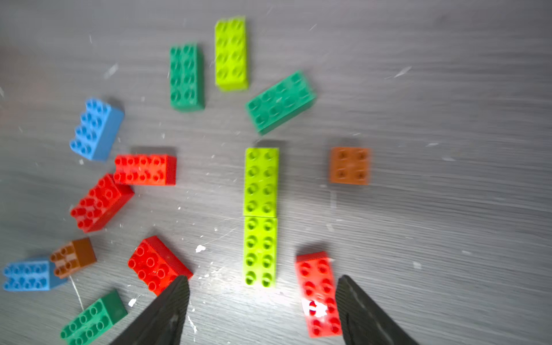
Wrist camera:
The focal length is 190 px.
**is the gripper right of the orange square brick near (349, 165)
Write 1 for yes and 0 for no.**
0

**is the gripper right of the lone red brick near (316, 287)
Write 1 for yes and 0 for no.**
0

**Still short of the orange square brick near (349, 165) after the jaws advance 13 cm straight ahead? Write 1 for yes and 0 for no.**
0

**Tell me the along-axis distance from the gripper's tips to the lone red brick near (316, 287). Report lengths in cm. Tell me briefly.**
Approximately 5.3 cm.

